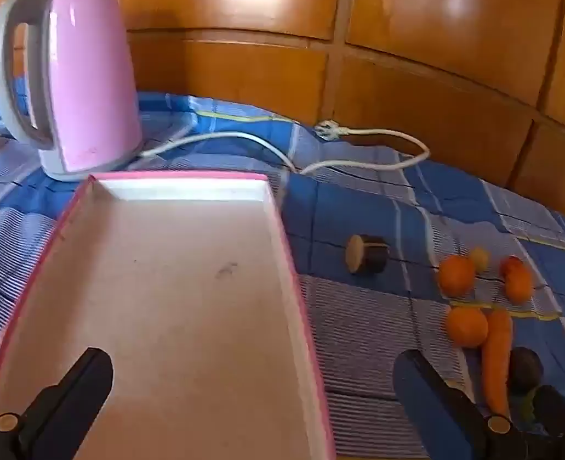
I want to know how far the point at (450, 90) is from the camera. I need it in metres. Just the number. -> 0.468
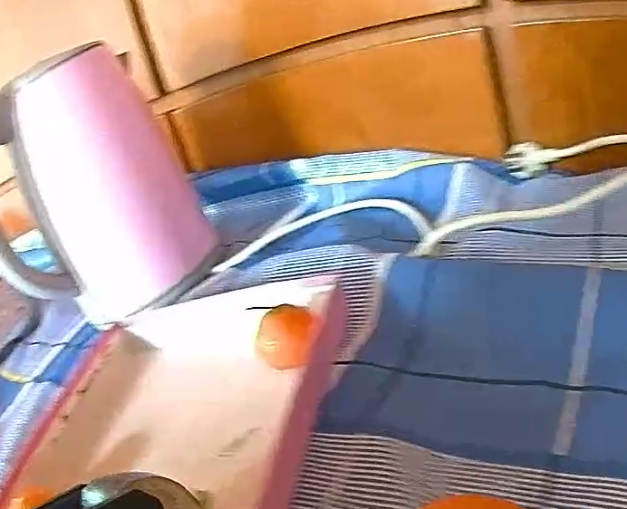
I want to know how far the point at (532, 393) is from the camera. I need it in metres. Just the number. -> 0.245
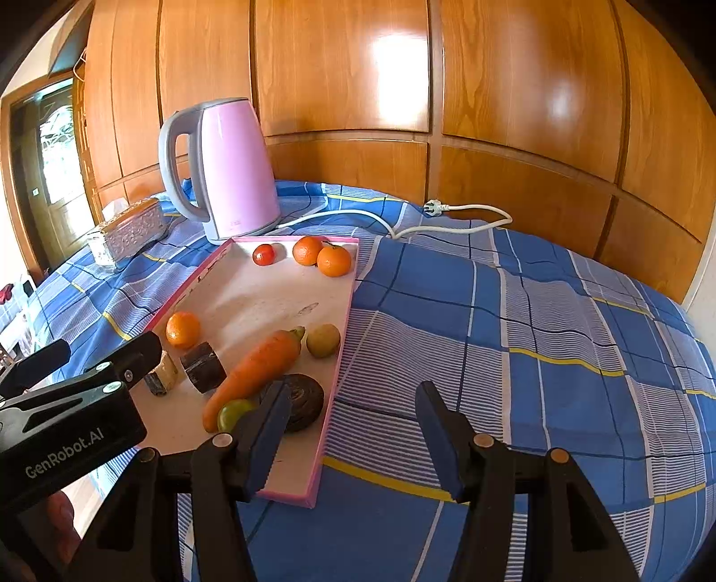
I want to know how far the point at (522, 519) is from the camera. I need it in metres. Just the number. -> 0.112
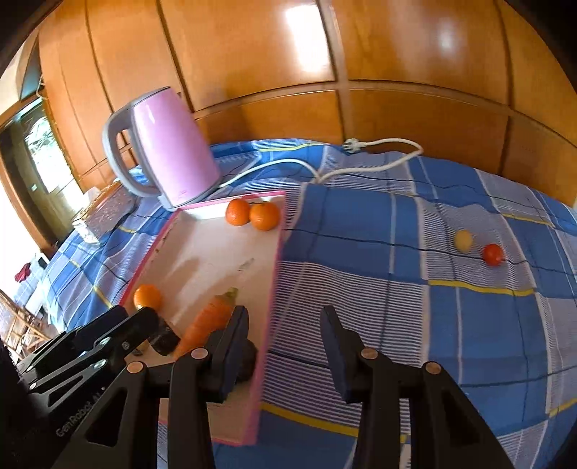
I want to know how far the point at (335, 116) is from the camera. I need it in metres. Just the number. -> 0.391
